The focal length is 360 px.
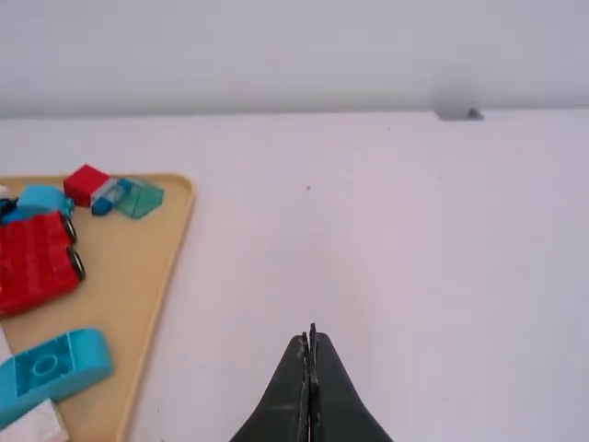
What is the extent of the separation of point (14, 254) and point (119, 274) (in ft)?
0.255

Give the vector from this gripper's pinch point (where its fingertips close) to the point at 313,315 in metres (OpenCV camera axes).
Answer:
(0.008, 0.035, 0.178)

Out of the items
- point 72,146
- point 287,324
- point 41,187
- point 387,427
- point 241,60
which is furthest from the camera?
point 241,60

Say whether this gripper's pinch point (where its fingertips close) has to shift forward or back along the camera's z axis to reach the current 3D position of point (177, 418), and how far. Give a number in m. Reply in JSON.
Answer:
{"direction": "forward", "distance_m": 0.124}

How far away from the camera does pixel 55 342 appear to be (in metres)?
0.225

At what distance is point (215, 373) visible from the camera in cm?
24.0

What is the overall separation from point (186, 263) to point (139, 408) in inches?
4.66

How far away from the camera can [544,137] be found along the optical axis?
0.471 m

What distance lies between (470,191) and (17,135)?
0.569 metres

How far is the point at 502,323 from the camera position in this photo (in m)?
0.268

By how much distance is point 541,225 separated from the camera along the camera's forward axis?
34.7cm

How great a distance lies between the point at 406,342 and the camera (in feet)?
0.844

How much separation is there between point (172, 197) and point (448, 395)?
30.1cm

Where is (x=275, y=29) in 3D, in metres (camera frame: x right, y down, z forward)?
(-0.035, -0.256, 0.470)

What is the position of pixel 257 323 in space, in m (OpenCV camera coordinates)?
(-0.034, 0.074, 0.268)

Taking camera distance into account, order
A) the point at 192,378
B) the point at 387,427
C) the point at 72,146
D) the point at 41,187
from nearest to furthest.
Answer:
the point at 387,427 < the point at 192,378 < the point at 41,187 < the point at 72,146

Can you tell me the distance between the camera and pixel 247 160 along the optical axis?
0.426 m

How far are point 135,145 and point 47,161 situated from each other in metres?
0.101

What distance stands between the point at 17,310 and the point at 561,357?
39.0cm

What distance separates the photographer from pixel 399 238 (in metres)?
0.334

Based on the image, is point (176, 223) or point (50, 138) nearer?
point (176, 223)

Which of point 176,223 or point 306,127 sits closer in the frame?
point 176,223

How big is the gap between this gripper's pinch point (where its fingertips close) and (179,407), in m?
0.171

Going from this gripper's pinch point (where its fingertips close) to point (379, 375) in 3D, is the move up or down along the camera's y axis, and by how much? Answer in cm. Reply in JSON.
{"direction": "down", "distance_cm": 6.7}

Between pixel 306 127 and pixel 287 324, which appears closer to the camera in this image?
pixel 287 324

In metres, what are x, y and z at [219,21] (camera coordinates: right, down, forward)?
(-0.107, -0.262, 0.460)

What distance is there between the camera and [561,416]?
0.221 metres
